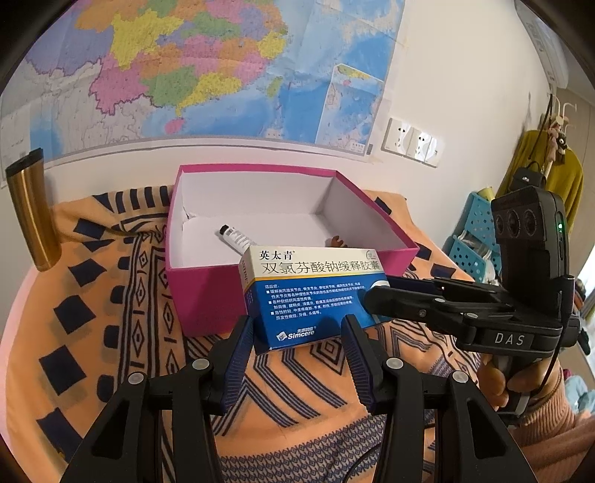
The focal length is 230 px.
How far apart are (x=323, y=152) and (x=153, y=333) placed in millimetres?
444

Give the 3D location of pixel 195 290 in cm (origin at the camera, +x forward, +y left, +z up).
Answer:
(17.7, 8.7, -2.4)

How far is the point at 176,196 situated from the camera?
0.253 metres

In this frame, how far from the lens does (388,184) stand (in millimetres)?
558

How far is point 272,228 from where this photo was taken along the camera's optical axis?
1.331 ft

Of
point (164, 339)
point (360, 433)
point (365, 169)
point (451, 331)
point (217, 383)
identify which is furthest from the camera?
point (365, 169)

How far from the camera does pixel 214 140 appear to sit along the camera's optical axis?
13.73 inches

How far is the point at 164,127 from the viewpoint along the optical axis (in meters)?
0.294

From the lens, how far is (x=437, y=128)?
0.480 meters

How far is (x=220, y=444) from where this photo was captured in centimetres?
14.5

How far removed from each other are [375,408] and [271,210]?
0.405 metres

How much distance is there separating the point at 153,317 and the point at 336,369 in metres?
0.221

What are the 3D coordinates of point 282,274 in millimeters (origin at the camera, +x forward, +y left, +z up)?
(128, 9, -7)

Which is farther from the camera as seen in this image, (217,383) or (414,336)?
(414,336)

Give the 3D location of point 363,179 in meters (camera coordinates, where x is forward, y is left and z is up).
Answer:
(0.523, -0.159, 0.202)

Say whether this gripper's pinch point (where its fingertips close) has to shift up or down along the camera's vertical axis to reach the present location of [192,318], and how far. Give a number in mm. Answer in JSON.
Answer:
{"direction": "down", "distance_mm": 21}

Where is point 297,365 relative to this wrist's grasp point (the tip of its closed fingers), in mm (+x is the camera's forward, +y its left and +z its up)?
(99, 1, -77)

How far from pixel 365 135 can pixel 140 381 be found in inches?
21.45

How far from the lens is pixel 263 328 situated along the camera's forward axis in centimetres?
11.1

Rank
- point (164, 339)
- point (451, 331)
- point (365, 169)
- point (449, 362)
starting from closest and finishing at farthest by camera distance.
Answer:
1. point (451, 331)
2. point (164, 339)
3. point (449, 362)
4. point (365, 169)

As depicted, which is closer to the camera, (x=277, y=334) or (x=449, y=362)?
(x=277, y=334)

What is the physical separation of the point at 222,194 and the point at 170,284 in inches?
9.76

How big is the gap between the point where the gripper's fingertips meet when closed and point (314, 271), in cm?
3.2

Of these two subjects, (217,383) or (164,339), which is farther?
(164,339)

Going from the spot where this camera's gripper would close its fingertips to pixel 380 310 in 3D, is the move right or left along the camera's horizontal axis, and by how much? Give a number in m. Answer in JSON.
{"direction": "right", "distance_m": 0.053}

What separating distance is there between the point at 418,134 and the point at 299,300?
587 millimetres

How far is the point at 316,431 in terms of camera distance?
0.173 meters
